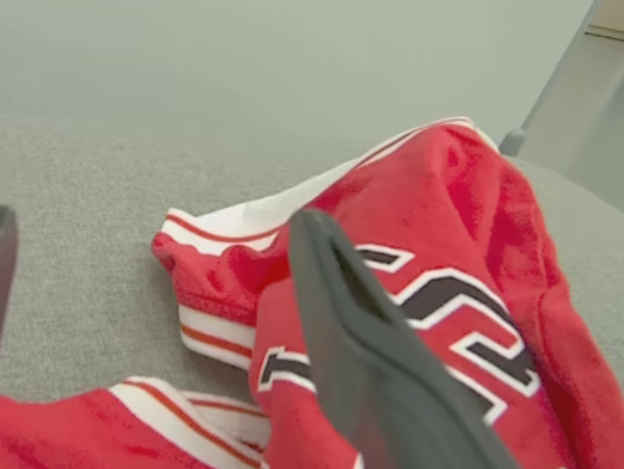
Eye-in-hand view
depth of the spot at [38, 51] (m)	0.704
depth of the spot at [20, 142] (m)	0.371
depth of the spot at [133, 21] (m)	0.746
